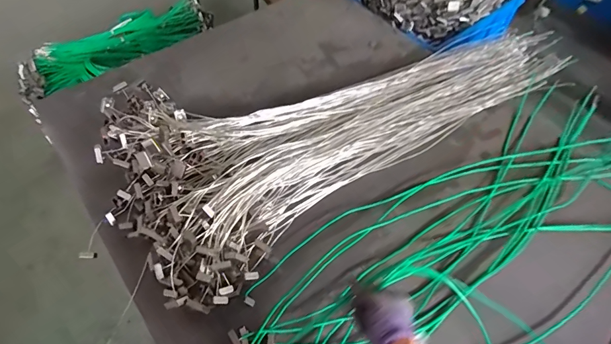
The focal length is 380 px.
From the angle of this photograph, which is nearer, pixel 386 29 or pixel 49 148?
pixel 386 29

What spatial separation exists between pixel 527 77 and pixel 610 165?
12.40 inches

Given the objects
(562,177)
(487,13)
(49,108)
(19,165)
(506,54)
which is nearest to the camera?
(562,177)

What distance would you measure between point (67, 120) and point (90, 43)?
2.068 ft

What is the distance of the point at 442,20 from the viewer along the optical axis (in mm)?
1236

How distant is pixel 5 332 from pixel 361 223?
1.386m

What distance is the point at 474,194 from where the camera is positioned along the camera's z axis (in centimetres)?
84.3

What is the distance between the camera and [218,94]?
99.3 cm

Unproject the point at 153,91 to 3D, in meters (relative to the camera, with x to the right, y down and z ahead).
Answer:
(-0.376, -0.198, 0.920)

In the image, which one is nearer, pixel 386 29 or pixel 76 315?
pixel 386 29

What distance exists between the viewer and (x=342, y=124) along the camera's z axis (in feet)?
2.831

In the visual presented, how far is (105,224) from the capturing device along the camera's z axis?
0.753 metres

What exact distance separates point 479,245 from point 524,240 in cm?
8.9

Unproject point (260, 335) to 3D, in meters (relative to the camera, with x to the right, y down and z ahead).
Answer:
(-0.075, 0.271, 0.632)

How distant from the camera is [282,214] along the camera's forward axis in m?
0.724

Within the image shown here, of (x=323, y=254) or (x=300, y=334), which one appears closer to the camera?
(x=300, y=334)

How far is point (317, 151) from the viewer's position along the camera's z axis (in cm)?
78.3

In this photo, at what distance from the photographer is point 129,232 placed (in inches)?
28.74

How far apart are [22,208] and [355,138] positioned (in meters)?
1.501

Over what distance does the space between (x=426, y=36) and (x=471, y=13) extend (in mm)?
138

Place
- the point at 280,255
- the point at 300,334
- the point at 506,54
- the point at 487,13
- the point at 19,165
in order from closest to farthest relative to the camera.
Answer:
the point at 300,334 < the point at 280,255 < the point at 506,54 < the point at 487,13 < the point at 19,165

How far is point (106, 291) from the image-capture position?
4.542ft

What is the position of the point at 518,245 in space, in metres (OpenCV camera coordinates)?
(0.408, 0.143, 0.780)
